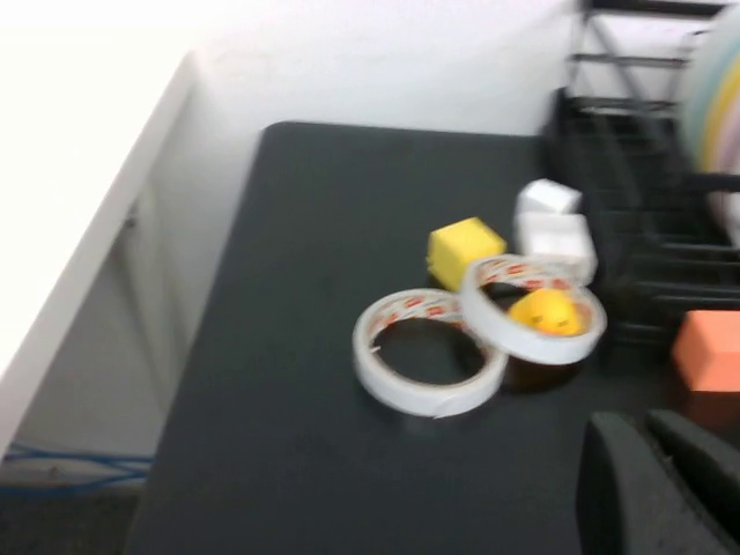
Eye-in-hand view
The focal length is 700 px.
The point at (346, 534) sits 14 inches from the camera.
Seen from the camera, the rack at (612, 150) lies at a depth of 26 inches.
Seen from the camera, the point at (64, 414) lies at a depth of 44 inches.
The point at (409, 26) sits 27 inches from the camera.
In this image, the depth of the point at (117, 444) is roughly 46 inches.
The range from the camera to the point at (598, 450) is 4 inches.
